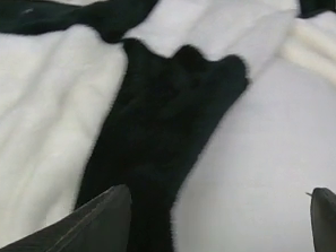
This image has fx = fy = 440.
What is the distance between the camera and the point at (48, 185)? [cm]

approx. 23.6 cm

What is the distance between the camera and the point at (247, 236)? [cm]

approx. 22.3 cm

What is the distance between the camera and the smooth white pillow at (265, 164)? [cm]

approx. 23.7 cm

What is the distance between the camera and the point at (272, 74)? [cm]

approx. 27.0 cm

What is the distance between the camera and the point at (27, 193)? [cm]

approx. 23.5 cm

